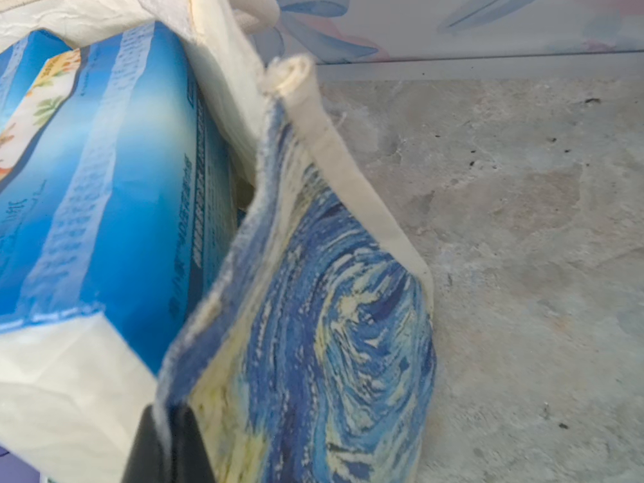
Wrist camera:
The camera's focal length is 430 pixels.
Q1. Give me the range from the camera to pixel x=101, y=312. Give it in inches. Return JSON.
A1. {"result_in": 3.6}

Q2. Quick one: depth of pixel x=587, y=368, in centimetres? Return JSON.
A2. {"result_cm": 35.3}

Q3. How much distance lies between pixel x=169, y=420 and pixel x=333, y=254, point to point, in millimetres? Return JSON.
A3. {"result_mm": 89}

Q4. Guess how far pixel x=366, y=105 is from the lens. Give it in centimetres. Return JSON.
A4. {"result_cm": 41.5}

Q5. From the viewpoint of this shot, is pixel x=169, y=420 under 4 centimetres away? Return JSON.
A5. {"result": false}

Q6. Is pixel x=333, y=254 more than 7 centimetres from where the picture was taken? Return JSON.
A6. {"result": true}

